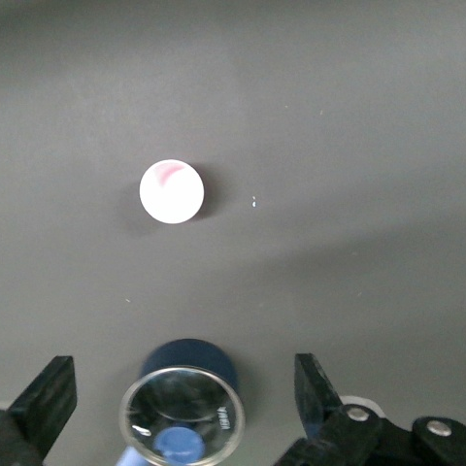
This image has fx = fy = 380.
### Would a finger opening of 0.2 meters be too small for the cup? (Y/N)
N.

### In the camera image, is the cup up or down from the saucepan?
Up.

